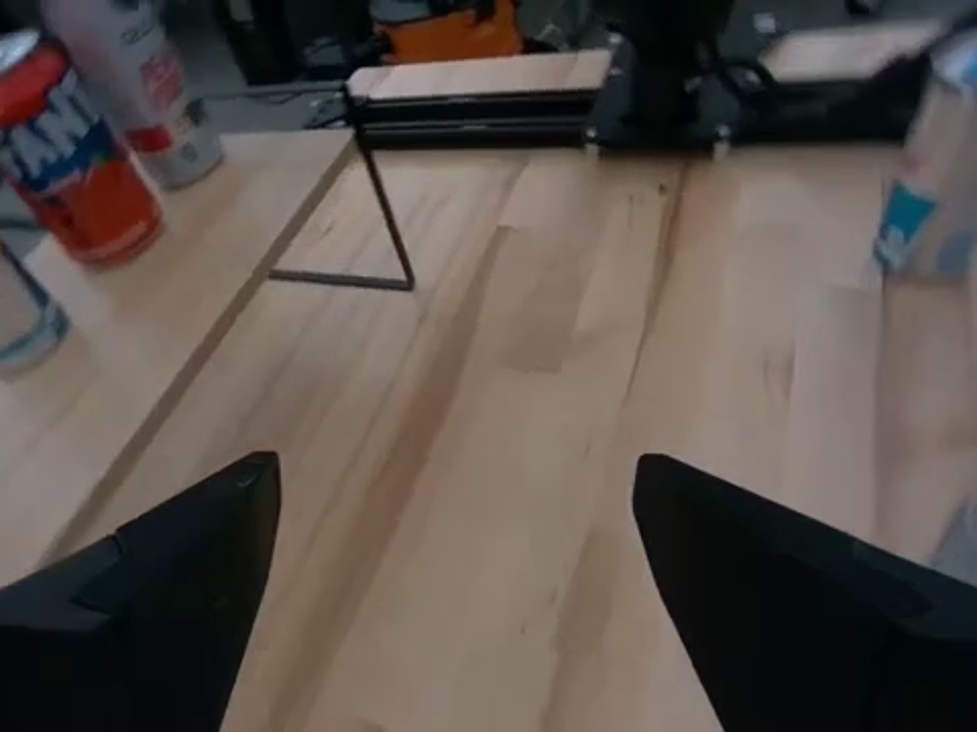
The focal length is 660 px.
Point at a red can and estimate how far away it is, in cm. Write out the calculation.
Pixel: (25, 110)
Edges: (11, 180), (104, 122)
Apparent size = sqrt((104 - 11)^2 + (180 - 122)^2) = 110 px
Actual size ≈ 5.9 cm
Depth = focal length * actual size / apparent size = 660 * 5.9 / 110 = 35.4 cm
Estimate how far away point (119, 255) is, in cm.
40.2
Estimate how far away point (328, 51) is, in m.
2.711
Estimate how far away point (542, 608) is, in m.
0.350
